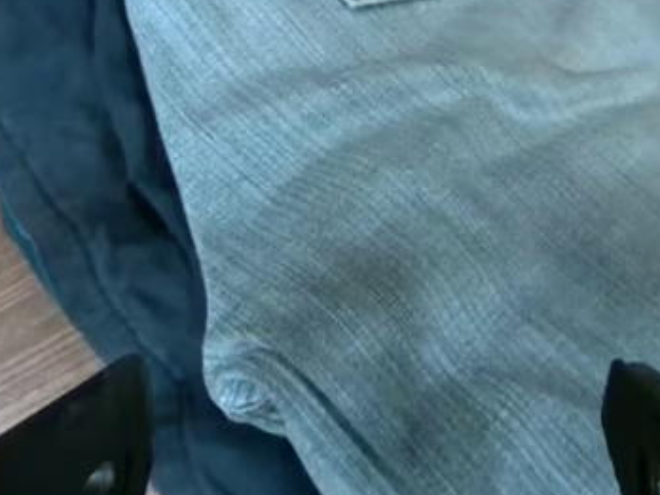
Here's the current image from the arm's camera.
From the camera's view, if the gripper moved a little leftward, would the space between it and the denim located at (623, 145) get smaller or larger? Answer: larger
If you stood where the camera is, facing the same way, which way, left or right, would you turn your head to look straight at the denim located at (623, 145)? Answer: right
